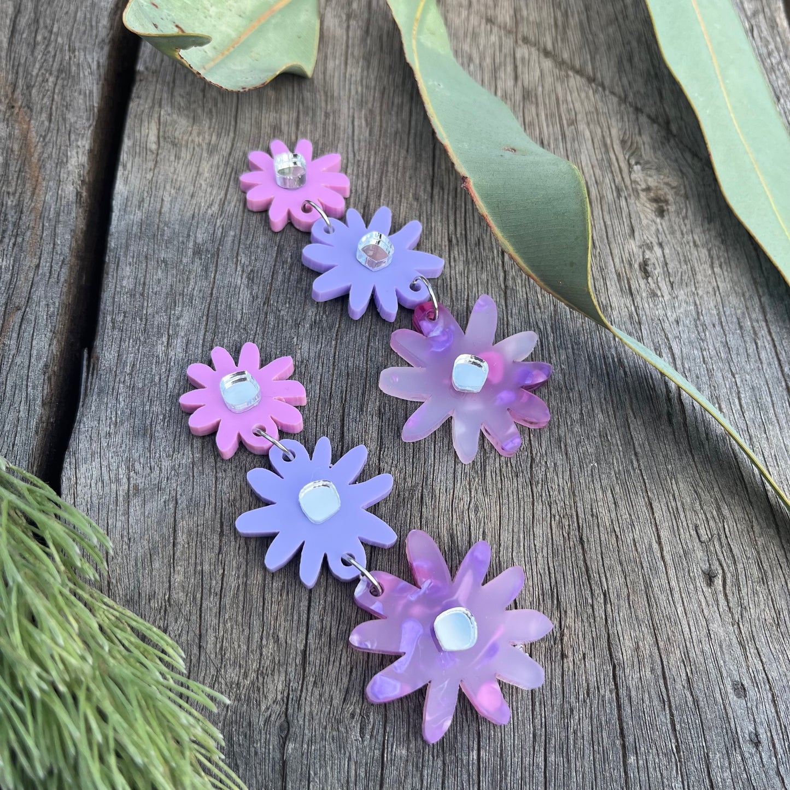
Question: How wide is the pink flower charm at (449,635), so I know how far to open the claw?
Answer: 3 cm.

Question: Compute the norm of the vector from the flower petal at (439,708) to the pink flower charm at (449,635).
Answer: 1 cm.

